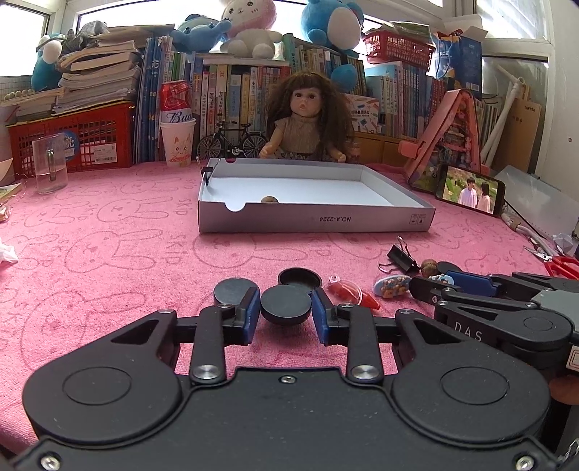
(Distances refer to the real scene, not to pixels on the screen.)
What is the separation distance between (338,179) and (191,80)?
40.6cm

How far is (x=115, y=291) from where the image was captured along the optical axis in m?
0.179

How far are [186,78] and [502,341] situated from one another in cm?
68.3

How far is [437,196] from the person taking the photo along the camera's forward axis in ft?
1.651

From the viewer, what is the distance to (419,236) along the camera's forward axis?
0.328 metres

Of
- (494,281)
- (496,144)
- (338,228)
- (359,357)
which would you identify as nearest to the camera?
(359,357)

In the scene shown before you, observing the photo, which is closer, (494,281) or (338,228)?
(494,281)

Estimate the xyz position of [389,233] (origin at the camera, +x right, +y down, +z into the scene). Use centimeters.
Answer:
(12.9, 0.7, 32.5)

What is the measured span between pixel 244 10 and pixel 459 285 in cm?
75.9

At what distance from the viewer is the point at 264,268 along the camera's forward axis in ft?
0.766

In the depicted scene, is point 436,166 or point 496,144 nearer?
point 436,166

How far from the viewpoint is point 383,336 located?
3.70 inches

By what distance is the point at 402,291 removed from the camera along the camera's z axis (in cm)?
21.1

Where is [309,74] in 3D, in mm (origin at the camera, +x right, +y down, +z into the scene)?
(45, -318, 493)

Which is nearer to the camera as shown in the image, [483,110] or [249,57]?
[249,57]

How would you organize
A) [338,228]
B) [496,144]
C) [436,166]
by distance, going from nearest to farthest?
1. [338,228]
2. [436,166]
3. [496,144]

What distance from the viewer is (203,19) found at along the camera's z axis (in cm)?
52.9

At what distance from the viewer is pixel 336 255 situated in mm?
263

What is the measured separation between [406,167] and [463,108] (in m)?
0.206

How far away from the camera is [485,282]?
17.0 centimetres

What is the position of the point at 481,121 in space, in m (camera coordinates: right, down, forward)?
(0.641, -0.352, 0.673)

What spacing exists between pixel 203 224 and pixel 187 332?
7.63 inches

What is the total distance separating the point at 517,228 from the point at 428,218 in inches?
10.69
